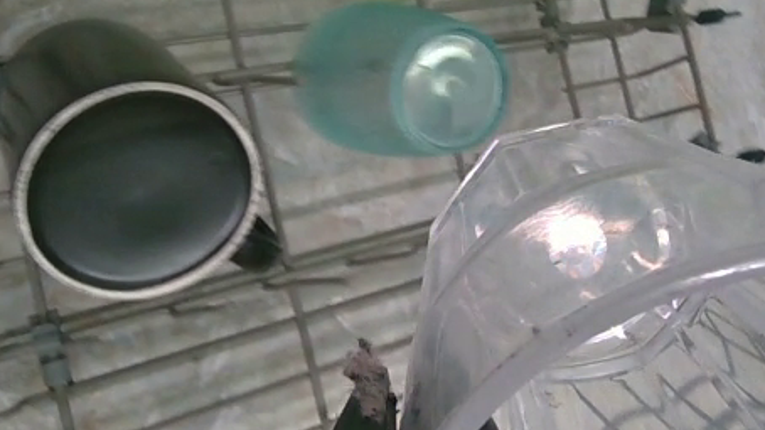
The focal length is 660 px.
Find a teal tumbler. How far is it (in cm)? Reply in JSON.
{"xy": [398, 81], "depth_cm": 25.9}
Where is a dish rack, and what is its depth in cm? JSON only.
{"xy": [95, 402], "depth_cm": 31.3}
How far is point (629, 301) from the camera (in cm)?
7.0
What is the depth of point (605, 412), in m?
0.154
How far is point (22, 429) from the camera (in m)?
0.299
